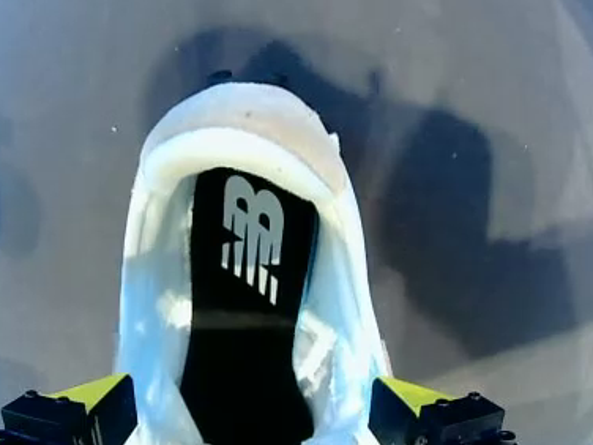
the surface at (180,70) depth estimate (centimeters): 17
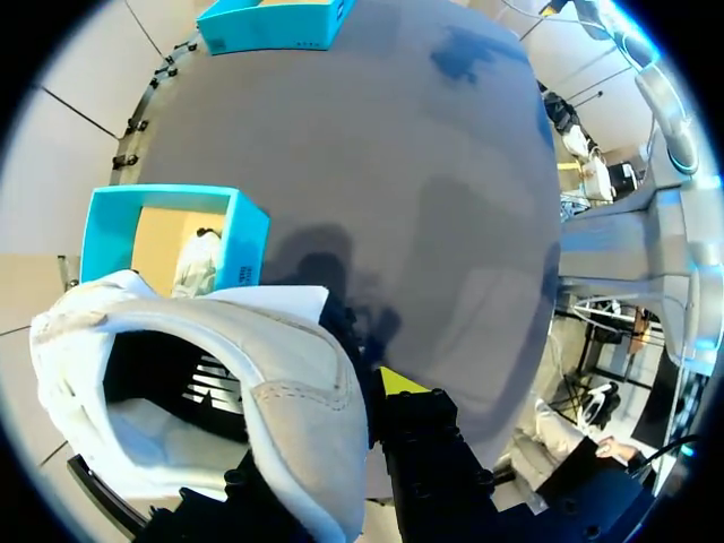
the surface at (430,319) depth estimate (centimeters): 39
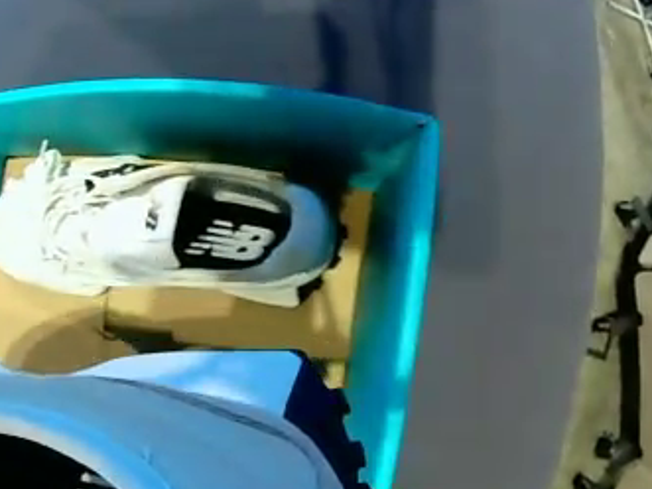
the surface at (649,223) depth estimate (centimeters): 109
